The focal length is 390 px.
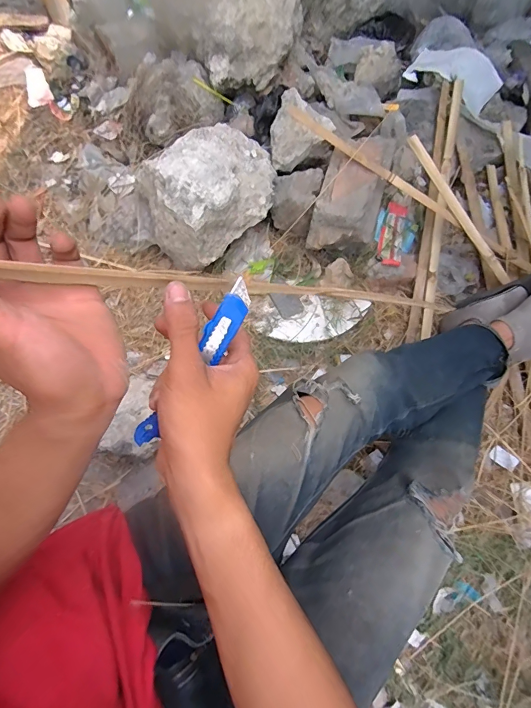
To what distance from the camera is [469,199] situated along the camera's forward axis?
1.016 meters

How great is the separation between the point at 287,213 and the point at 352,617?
80.7cm

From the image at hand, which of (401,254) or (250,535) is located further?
(401,254)

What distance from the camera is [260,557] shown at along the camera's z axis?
10.22 inches

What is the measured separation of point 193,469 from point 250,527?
0.056 metres

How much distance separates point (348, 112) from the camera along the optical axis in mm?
1088

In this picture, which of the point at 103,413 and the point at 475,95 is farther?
the point at 475,95

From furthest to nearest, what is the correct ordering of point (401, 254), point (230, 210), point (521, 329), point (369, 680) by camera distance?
1. point (401, 254)
2. point (230, 210)
3. point (521, 329)
4. point (369, 680)

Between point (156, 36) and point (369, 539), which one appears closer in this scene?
point (369, 539)

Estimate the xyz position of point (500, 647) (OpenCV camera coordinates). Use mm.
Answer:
(413, 515, 677)

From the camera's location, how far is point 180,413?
0.258m

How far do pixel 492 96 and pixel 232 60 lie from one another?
2.585 ft

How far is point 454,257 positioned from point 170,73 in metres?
0.881

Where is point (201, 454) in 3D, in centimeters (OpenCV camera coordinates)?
(-4.3, 6.8, 26.1)

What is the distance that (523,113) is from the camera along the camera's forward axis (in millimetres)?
1172

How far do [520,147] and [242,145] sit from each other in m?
0.779

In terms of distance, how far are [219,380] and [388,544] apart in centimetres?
36.2

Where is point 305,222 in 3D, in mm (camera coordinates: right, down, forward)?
(96, -319, 936)

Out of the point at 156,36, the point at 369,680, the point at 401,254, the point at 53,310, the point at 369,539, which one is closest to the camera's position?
the point at 53,310

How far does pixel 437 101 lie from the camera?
1.105 m

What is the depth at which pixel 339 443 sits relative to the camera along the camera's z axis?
523 mm

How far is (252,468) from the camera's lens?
488 millimetres

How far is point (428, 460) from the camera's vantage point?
0.565 meters
